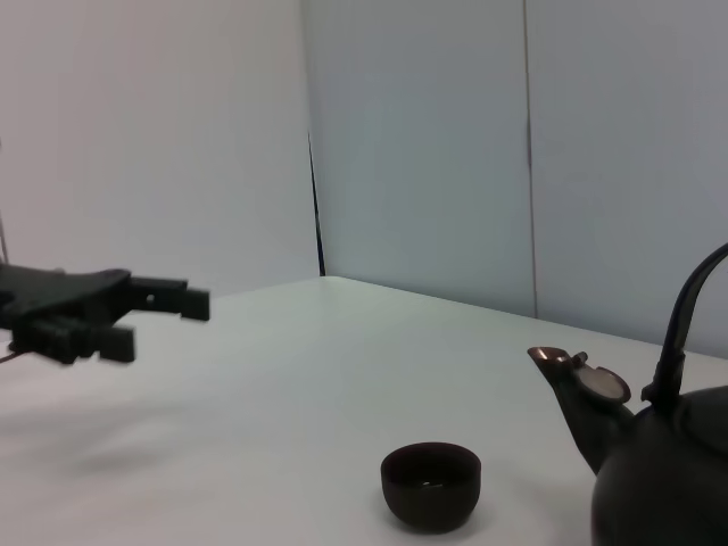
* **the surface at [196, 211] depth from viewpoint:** 88.5 cm.
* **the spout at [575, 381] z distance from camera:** 30.8 cm.
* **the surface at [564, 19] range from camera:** 61.7 cm.
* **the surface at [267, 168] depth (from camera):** 94.2 cm.
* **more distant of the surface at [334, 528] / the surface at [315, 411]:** The surface at [315, 411].
